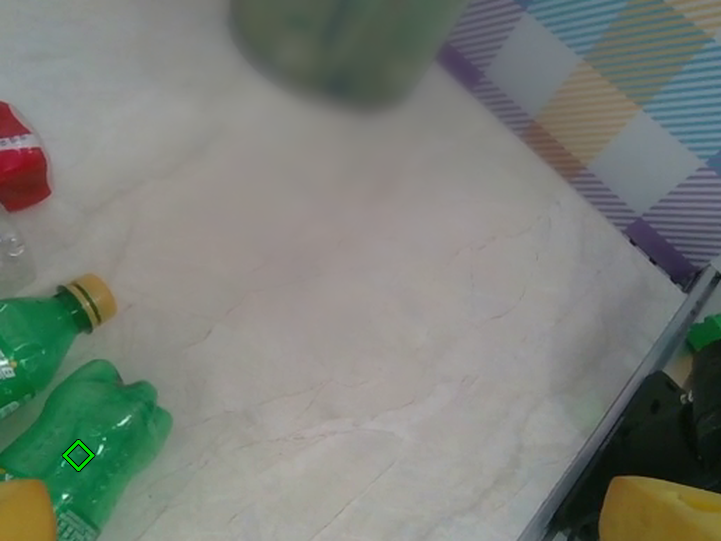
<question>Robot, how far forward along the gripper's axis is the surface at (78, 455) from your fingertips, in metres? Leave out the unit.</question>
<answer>0.128</answer>
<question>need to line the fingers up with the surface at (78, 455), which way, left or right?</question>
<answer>left</answer>
